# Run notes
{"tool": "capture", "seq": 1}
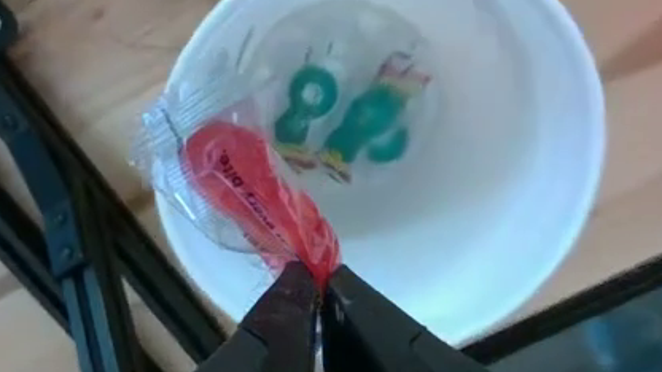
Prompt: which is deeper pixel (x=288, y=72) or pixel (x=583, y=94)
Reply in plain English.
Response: That's pixel (x=288, y=72).

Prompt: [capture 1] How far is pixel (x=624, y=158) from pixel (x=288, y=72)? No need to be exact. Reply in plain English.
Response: Roughly 0.20 meters in a straight line.

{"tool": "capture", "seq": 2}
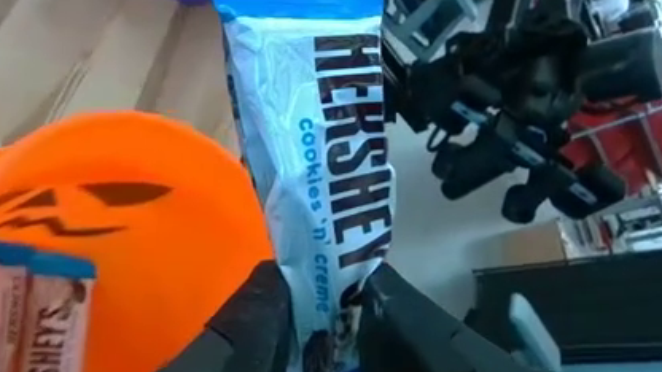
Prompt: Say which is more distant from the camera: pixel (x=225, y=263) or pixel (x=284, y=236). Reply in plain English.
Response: My answer is pixel (x=225, y=263).

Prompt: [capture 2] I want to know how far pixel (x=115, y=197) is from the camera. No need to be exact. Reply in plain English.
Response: The camera is 0.22 meters from pixel (x=115, y=197).

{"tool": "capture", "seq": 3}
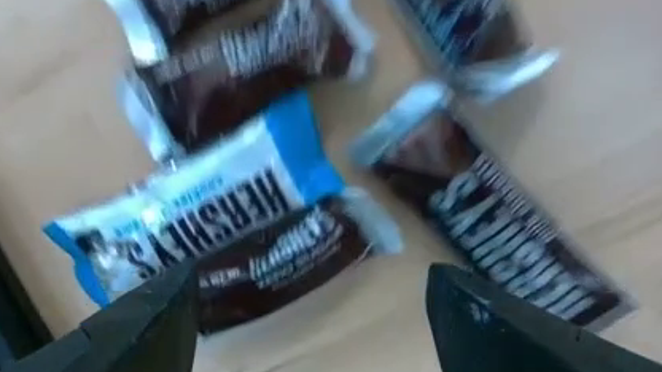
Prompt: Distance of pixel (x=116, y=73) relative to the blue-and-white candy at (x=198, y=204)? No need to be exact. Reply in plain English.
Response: Looks like 0.05 meters.

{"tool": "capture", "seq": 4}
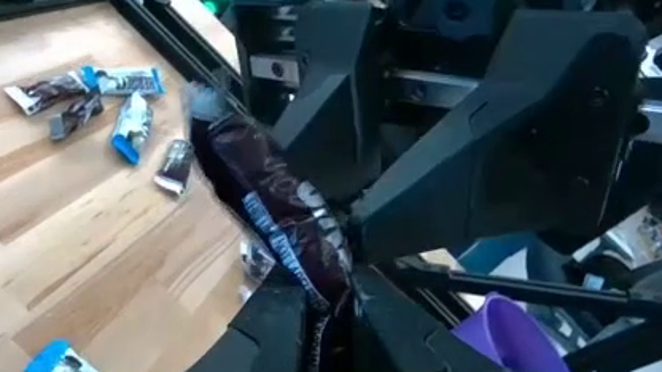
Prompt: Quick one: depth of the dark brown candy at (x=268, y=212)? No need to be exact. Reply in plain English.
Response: The camera is 0.09 meters from the dark brown candy at (x=268, y=212).

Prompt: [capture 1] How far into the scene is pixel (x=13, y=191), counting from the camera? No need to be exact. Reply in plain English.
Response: Maybe 0.28 meters.

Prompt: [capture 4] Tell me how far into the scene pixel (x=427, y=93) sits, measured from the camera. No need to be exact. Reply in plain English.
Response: About 0.18 meters from the camera.

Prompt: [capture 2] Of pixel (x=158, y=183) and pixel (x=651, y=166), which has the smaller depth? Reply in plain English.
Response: I'd say pixel (x=158, y=183).

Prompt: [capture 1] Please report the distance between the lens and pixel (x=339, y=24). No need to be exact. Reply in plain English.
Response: I'd estimate 0.25 meters.

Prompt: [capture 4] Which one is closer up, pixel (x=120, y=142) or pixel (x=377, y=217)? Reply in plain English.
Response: Pixel (x=377, y=217), I think.

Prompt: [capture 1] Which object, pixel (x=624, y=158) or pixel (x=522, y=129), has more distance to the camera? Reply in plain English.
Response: My answer is pixel (x=624, y=158).

